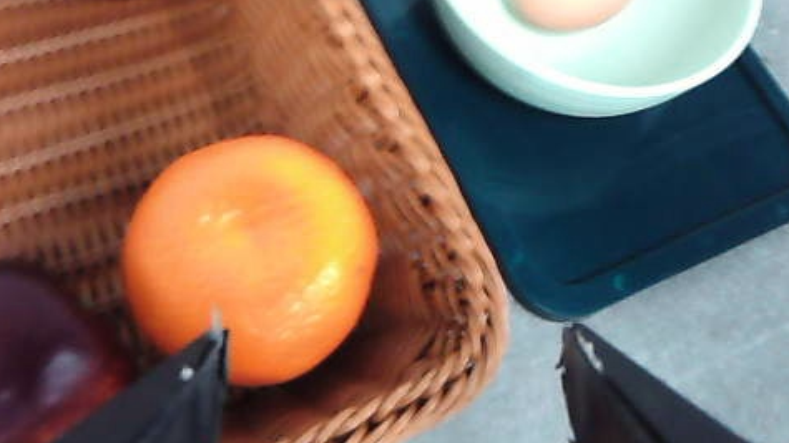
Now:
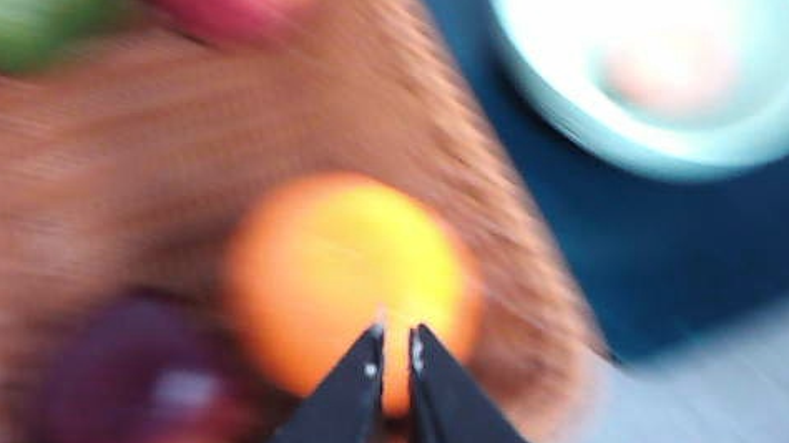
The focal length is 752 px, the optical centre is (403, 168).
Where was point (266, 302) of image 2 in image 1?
[159, 276]
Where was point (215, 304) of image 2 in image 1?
[118, 276]
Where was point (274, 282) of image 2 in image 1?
[167, 254]
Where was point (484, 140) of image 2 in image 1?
[397, 92]
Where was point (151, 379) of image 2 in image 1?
[29, 364]
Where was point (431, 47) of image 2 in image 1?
out of view
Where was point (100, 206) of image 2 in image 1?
out of view
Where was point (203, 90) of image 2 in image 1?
[101, 46]
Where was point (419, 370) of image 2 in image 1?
on the gripper
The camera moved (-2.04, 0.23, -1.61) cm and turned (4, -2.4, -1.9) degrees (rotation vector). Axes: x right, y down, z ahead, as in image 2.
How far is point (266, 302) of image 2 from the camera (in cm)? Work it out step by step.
Match in image 1: (159, 276)
Lens distortion: small
Corrected for the turn = (159, 276) rotated by (-4, 2.4, 1.9) degrees = (186, 321)
Disparity in x = 186 - 266 = -80 px
Pixels from centre = 186 - 403 = -217 px
Depth = (focal length * move right - pixels from centre * move ahead) / disparity = (752 * (-2.04) - (-217) * (-1.61)) / (-80) = (-1534.08 - 349.37) / (-80) = -1883.45 / (-80) = 23.5 cm
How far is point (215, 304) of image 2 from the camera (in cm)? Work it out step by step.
Match in image 1: (118, 276)
Lens distortion: small
Corrected for the turn = (118, 276) rotated by (-4, 2.4, 1.9) degrees = (146, 319)
Disparity in x = 146 - 215 = -69 px
Pixels from centre = 146 - 403 = -257 px
Depth = (focal length * move right - pixels from centre * move ahead) / disparity = (752 * (-2.04) - (-257) * (-1.61)) / (-69) = (-1534.08 - 413.77) / (-69) = -1947.85 / (-69) = 28.2 cm
